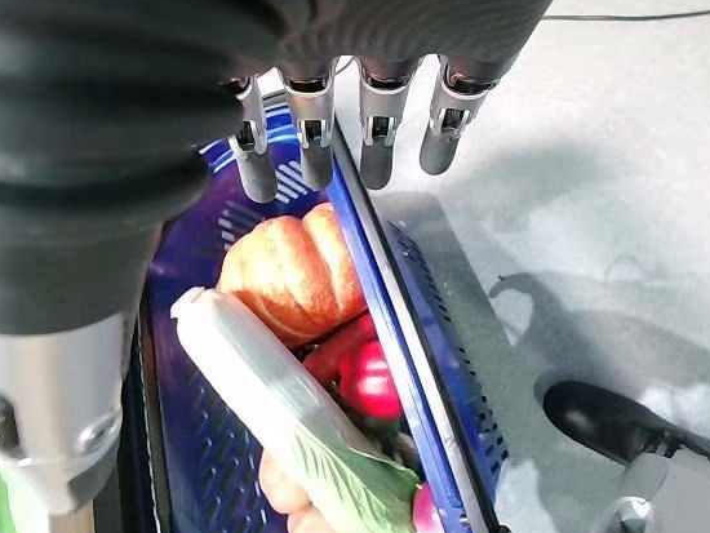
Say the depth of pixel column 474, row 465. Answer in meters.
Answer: Its depth is about 0.235 m.
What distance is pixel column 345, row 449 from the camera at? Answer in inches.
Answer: About 15.0 in from the camera.
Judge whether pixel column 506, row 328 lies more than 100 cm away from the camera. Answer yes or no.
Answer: No
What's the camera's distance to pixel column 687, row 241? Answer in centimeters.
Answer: Around 53.8 cm.
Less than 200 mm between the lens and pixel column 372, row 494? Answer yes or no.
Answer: No
